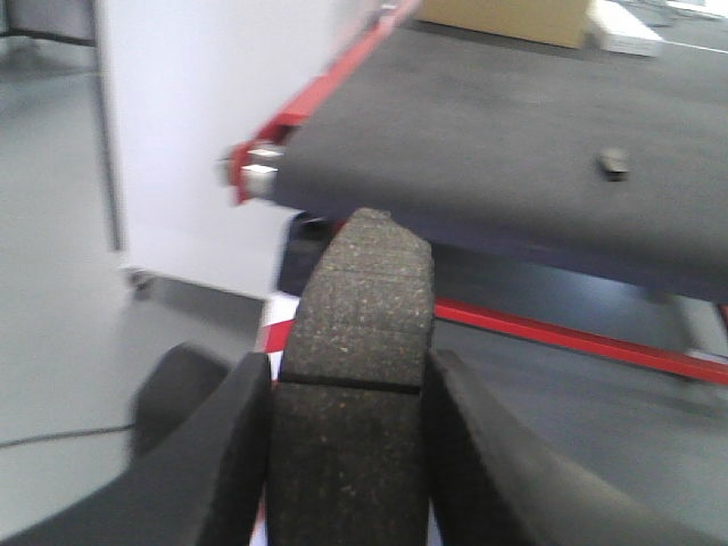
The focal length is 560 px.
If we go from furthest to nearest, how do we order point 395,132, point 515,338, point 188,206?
point 515,338 > point 188,206 > point 395,132

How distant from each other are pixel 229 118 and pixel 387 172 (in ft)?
2.20

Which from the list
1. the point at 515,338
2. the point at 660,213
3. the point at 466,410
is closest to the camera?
the point at 466,410

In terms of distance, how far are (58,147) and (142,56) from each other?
153.2 centimetres

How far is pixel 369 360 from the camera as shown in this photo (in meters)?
0.12

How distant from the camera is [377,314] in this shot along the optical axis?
127mm

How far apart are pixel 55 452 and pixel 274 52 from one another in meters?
1.03

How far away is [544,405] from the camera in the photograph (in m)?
1.57

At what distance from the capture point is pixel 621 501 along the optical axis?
70 millimetres

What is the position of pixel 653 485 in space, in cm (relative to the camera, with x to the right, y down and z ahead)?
(74.9, 58.2, 139.3)

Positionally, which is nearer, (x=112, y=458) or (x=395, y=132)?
(x=395, y=132)

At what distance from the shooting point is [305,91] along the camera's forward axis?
1.05 metres

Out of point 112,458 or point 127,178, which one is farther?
point 127,178

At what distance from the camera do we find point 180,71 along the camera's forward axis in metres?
1.31

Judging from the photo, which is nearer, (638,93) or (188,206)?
(638,93)

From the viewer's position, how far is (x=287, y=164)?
2.703ft

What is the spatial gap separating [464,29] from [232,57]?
2.285 feet

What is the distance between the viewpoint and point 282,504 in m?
0.10

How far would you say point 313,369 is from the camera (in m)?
0.11

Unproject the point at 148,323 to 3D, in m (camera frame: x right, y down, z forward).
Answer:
(-0.595, 0.220, 1.669)

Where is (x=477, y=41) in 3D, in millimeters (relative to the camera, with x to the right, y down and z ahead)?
(337, -550, 1489)

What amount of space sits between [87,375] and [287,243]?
878mm
